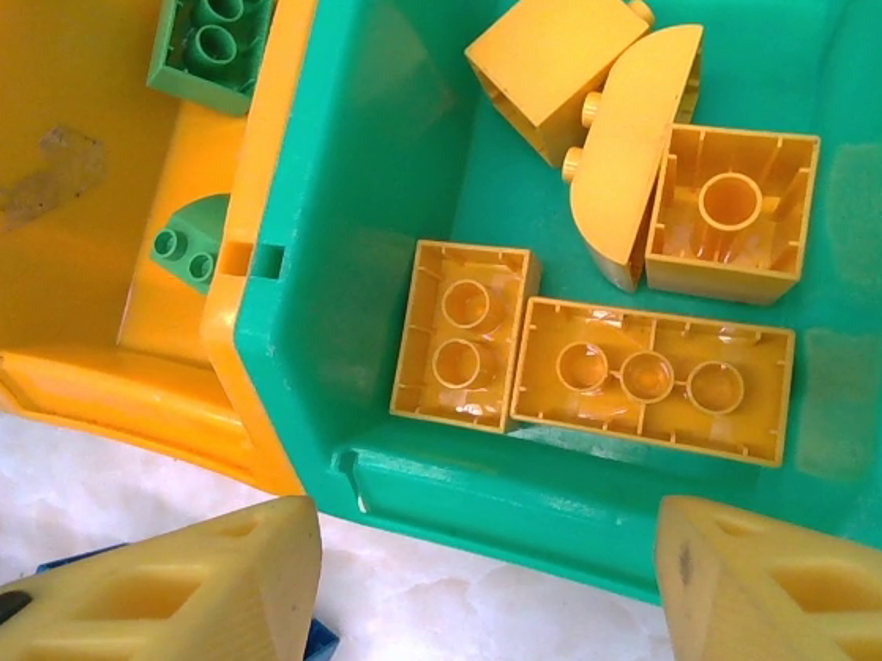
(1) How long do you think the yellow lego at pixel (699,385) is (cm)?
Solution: Roughly 6.4 centimetres.
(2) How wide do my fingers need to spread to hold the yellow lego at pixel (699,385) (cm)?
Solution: About 3.1 centimetres.
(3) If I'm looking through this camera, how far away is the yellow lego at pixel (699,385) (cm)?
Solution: 15.0 centimetres from the camera.
